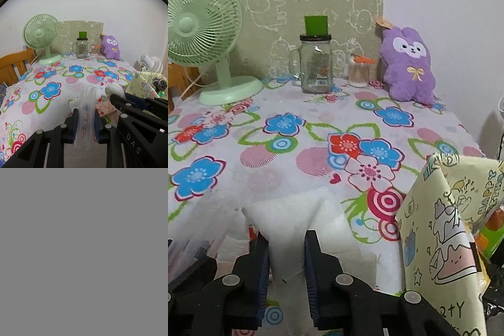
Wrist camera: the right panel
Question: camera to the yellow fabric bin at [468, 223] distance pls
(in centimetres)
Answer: Approximately 21.1 cm.

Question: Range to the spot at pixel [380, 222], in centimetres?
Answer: The camera is 24.1 cm from the spot at pixel [380, 222].

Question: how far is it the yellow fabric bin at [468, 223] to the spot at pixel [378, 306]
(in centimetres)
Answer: About 19.8 cm apart.

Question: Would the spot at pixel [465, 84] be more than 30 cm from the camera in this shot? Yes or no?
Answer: Yes

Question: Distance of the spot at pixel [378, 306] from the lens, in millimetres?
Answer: Somewhere near 65 mm.

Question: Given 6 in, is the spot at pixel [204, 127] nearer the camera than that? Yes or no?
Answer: No

